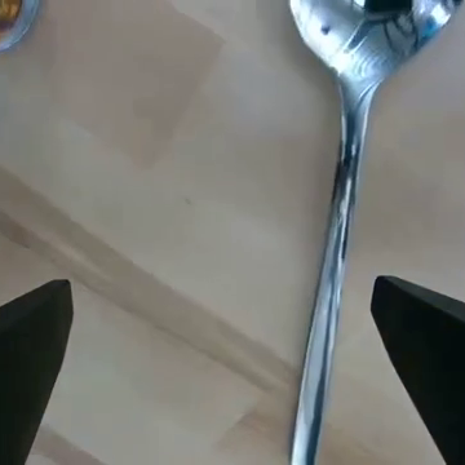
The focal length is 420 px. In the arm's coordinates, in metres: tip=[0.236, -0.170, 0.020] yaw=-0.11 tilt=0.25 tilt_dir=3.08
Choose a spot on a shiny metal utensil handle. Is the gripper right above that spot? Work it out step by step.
Shiny metal utensil handle: pixel (354, 101)
Spot straight below the gripper: (247, 255)
Error right in the picture ≈ 0.026 m
Error up in the picture ≈ 0.048 m
Picture right, in the arm's axes = (cos(yaw), sin(yaw)) = (cos(-0.11), sin(-0.11)) = (0.994, -0.110)
Picture up, in the arm's axes = (-sin(yaw), cos(yaw)) = (0.110, 0.994)
Move = error right * picture right + error up * picture up = 0.026 * (0.994, -0.110) + 0.048 * (0.110, 0.994) = (0.031, 0.045) m
Target = tip + move = (0.236, -0.170) + (0.031, 0.045) = (0.267, -0.125) m
Length of the move = sqrt(0.031^2 + 0.045^2) = 0.055 m
Lined up (within 0.02 m)? 0.055 >= 0.02, so no
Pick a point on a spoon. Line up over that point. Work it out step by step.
Spoon: pixel (363, 34)
Spot straight below the gripper: (247, 255)
Error right in the picture ≈ 0.025 m
Error up in the picture ≈ 0.064 m
Picture right, in the arm's axes = (cos(yaw), sin(yaw)) = (cos(-0.11), sin(-0.11)) = (0.994, -0.110)
Picture up, in the arm's axes = (-sin(yaw), cos(yaw)) = (0.110, 0.994)
Move = error right * picture right + error up * picture up = 0.025 * (0.994, -0.110) + 0.064 * (0.110, 0.994) = (0.032, 0.061) m
Target = tip + move = (0.236, -0.170) + (0.032, 0.061) = (0.268, -0.109) m
Length of the move = sqrt(0.032^2 + 0.061^2) = 0.069 m
Lined up already (within 0.02 m)? 0.069 >= 0.02, so no
